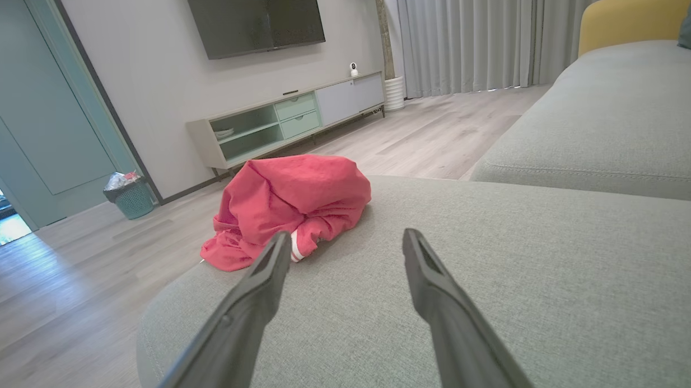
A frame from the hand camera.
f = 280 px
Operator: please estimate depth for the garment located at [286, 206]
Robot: About 34.6 cm.
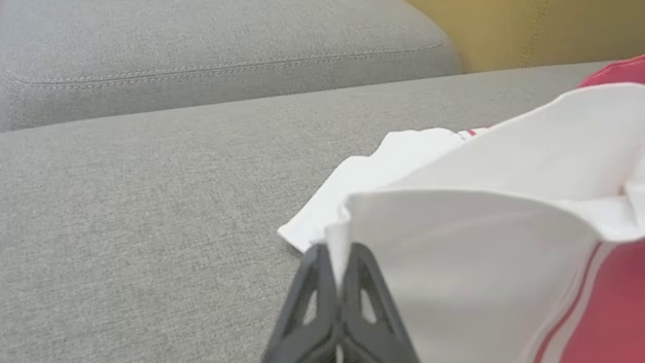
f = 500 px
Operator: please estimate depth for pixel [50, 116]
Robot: About 48.7 cm.
